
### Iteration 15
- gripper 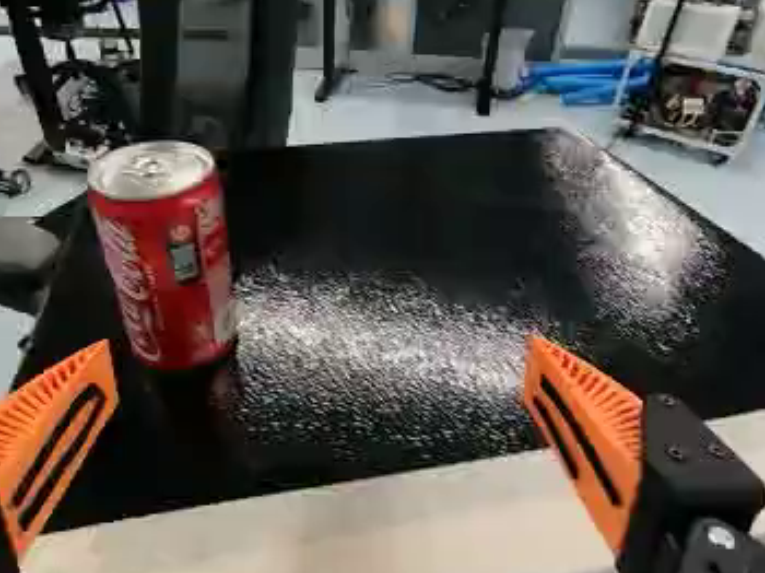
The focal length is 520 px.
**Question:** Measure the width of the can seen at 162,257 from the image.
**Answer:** ~5.6 centimeters


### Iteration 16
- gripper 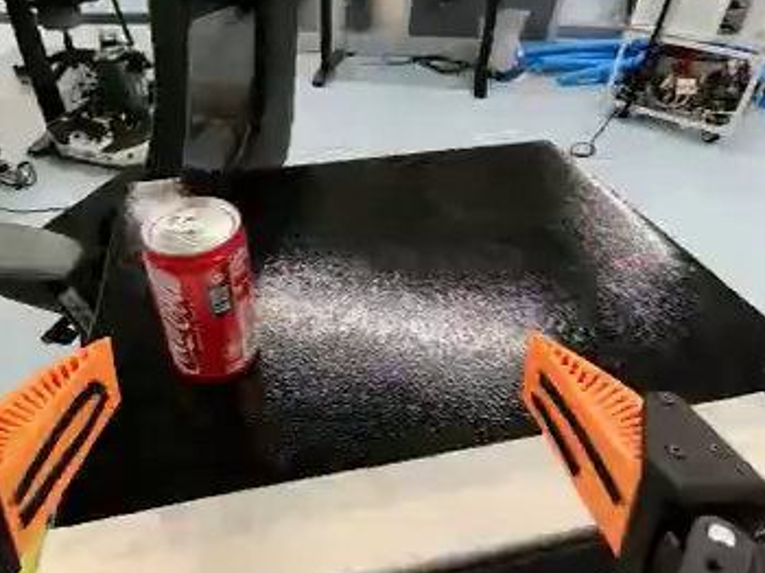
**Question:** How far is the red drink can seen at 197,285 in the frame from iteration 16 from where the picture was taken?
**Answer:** ~28.3 centimeters


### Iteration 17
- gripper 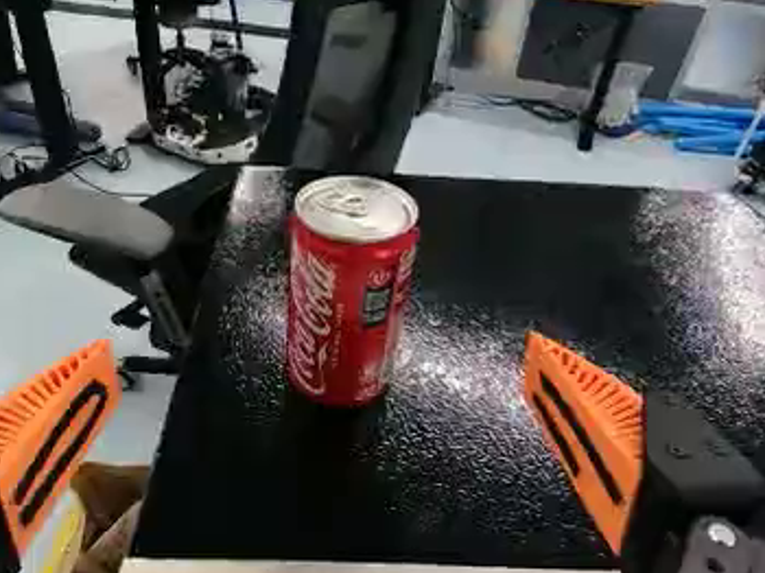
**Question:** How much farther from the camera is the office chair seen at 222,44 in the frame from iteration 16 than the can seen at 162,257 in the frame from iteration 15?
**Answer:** 42.6 centimeters

